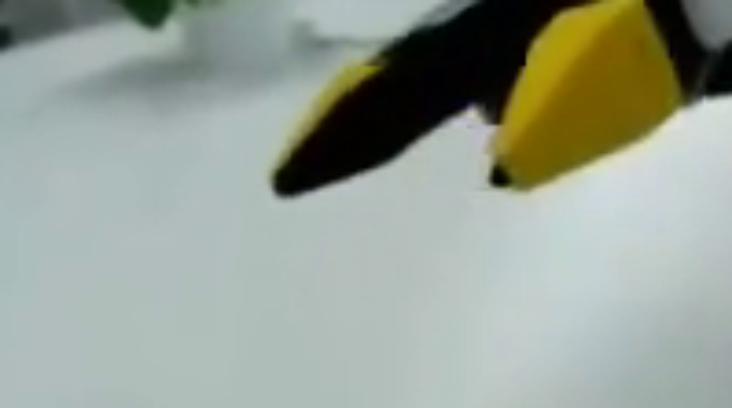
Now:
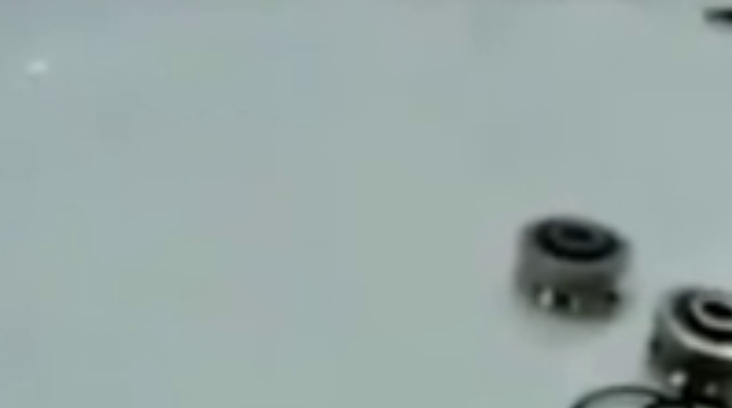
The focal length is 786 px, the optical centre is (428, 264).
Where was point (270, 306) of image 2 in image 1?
out of view
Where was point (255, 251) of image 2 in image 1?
out of view
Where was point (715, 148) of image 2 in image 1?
[433, 279]
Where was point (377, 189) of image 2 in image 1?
out of view
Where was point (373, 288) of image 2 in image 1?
out of view
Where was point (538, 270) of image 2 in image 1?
out of view
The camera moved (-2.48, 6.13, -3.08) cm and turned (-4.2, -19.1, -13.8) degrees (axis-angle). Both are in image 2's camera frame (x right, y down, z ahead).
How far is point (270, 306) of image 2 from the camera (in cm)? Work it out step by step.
Match in image 1: out of view, so can't triangulate
Depth by eye ~ 27.0 cm
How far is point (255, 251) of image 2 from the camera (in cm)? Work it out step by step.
Match in image 1: out of view, so can't triangulate
Depth by eye ~ 30.0 cm
